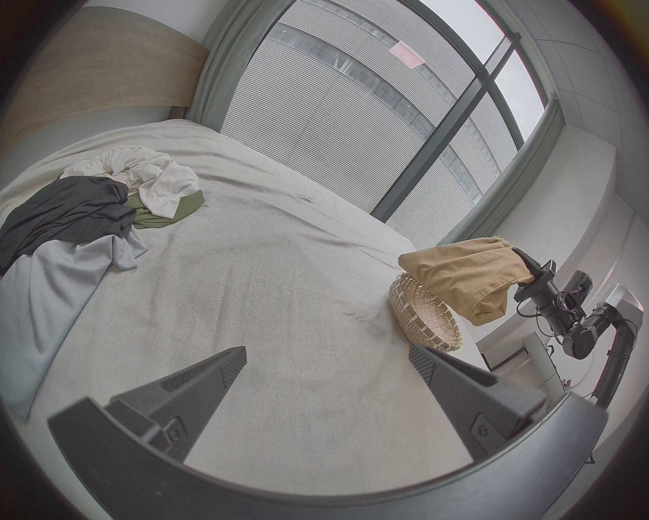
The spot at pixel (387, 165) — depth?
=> 120.2 cm
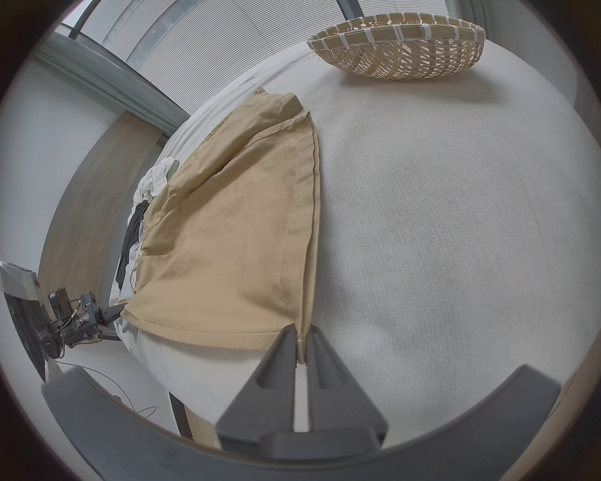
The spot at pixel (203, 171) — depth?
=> 21.3 cm
